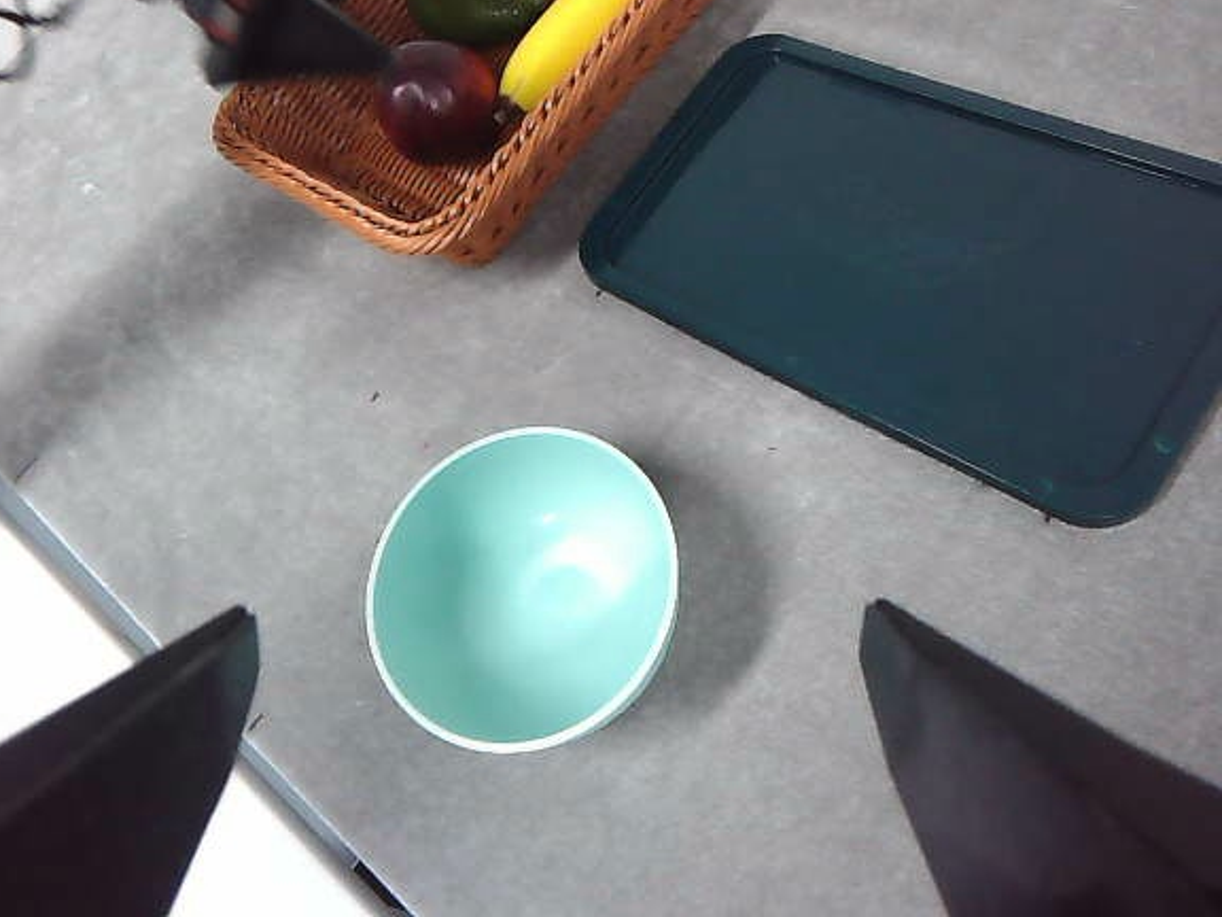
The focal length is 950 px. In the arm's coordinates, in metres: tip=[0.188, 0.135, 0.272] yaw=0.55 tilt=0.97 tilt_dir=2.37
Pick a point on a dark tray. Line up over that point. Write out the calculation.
Dark tray: at (926, 260)
Spot straight below the gripper: (813, 866)
Gap right in the image ≈ 0.080 m
Gap up in the image ≈ 0.229 m
Image right, in the arm's axes = (cos(yaw), sin(yaw)) = (cos(0.55), sin(0.55)) = (0.853, 0.523)
Image up, in the arm's axes = (-sin(yaw), cos(yaw)) = (-0.523, 0.853)
Move = gap right × image right + gap up × image up = 0.080 × (0.853, 0.523) + 0.229 × (-0.523, 0.853) = (-0.052, 0.237) m
Target = tip + move = (0.188, 0.135) + (-0.052, 0.237) = (0.136, 0.372) m
Length of the move = √((-0.052)² + 0.237²) = 0.243 m
Lined up before the move (within 0.02 m)? 0.243 ≥ 0.02, so no
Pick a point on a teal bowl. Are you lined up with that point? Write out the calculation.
Teal bowl: at (525, 586)
Spot straight below the gripper: (813, 866)
Gap right in the image ≈ -0.102 m
Gap up in the image ≈ 0.107 m
Image right, in the arm's axes = (cos(yaw), sin(yaw)) = (cos(0.55), sin(0.55)) = (0.853, 0.523)
Image up, in the arm's axes = (-sin(yaw), cos(yaw)) = (-0.523, 0.853)
Move = gap right × image right + gap up × image up = -0.102 × (0.853, 0.523) + 0.107 × (-0.523, 0.853) = (-0.143, 0.038) m
Target = tip + move = (0.188, 0.135) + (-0.143, 0.038) = (0.045, 0.173) m
Length of the move = √((-0.143)² + 0.038²) = 0.148 m
Lined up (within 0.02 m)? 0.148 ≥ 0.02, so no
